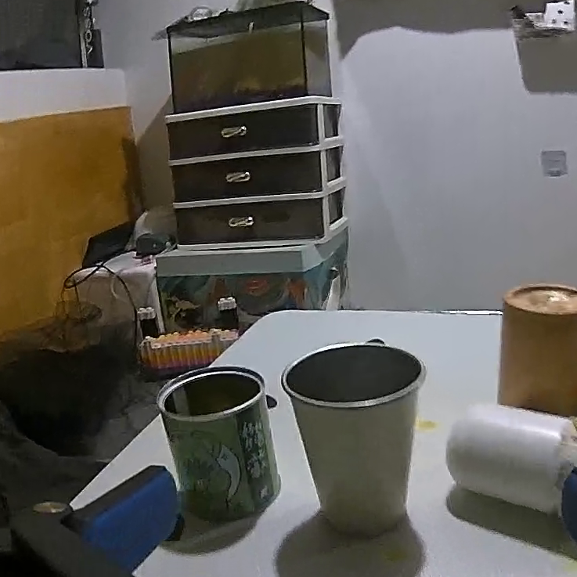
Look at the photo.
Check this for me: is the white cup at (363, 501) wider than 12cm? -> No
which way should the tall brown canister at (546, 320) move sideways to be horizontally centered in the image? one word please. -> Left
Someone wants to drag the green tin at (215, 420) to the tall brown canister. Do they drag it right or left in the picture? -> Right
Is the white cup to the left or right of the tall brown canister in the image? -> Left
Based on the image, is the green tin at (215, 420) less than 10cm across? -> Yes
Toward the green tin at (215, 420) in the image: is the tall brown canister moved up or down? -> Down
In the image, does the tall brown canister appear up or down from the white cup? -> Up
